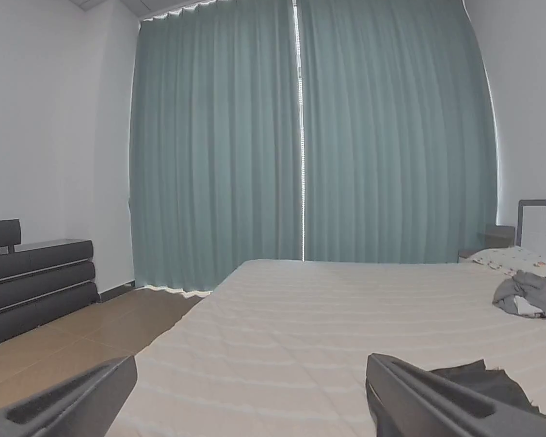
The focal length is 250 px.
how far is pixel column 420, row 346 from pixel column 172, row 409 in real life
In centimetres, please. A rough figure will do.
The distance is about 59 centimetres.
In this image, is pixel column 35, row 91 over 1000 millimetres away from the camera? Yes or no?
Yes
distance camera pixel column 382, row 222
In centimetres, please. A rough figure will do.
192 centimetres.
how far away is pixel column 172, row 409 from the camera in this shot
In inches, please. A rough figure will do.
Approximately 13 inches.
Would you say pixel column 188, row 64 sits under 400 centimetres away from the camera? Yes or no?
Yes
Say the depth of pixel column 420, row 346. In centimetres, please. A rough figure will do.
Maybe 55 centimetres.
